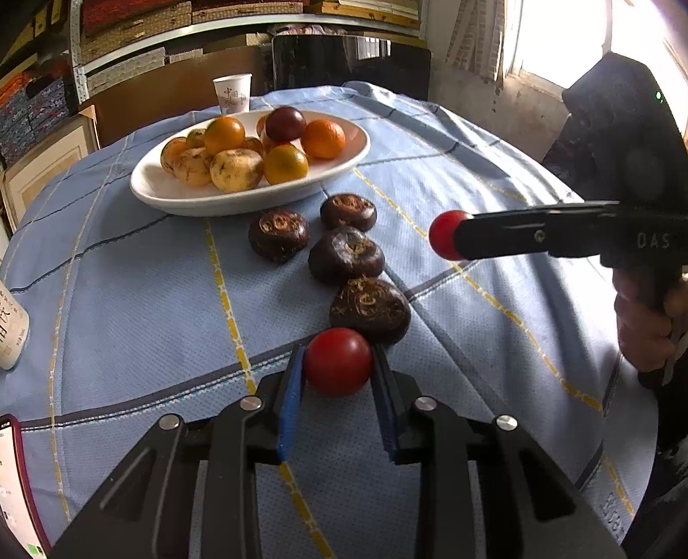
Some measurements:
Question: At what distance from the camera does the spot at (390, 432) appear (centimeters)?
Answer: approximately 7.1 cm

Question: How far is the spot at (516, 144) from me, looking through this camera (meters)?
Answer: approximately 1.142 m

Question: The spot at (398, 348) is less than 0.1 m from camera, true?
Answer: no

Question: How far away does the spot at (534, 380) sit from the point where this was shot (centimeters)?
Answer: approximately 12.5 cm

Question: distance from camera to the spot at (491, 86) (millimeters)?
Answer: approximately 1069 mm

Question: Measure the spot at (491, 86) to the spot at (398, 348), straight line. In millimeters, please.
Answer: approximately 1667 mm

